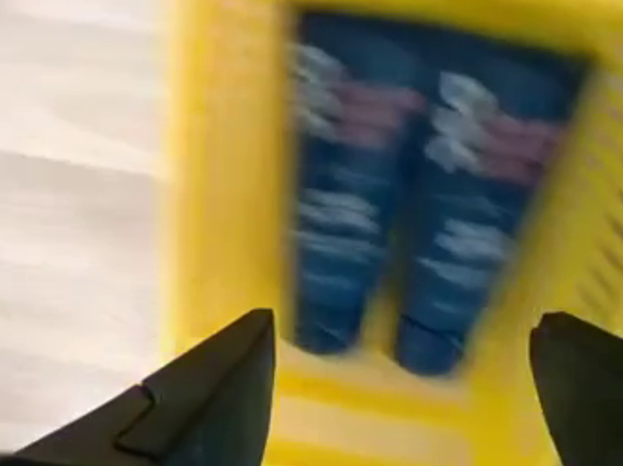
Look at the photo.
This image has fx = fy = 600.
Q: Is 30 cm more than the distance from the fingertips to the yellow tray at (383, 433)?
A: Yes
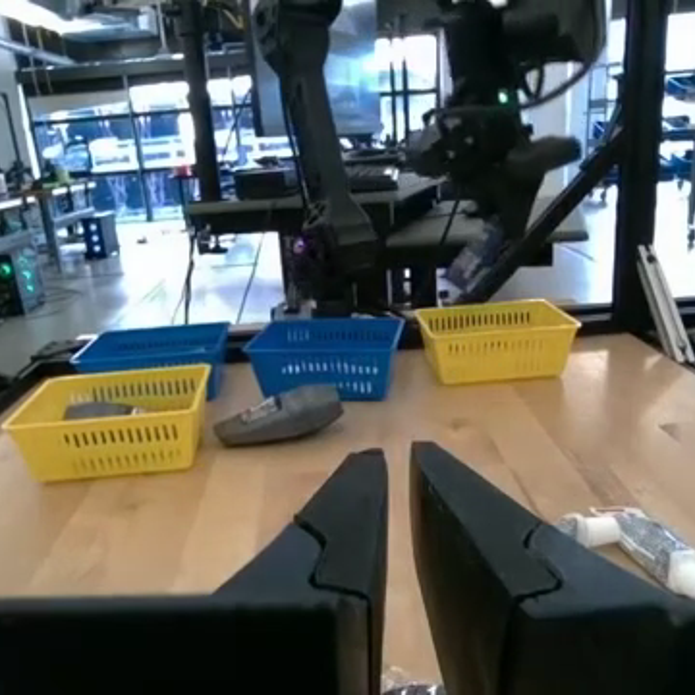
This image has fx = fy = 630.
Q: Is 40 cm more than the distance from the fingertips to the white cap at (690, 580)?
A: Yes
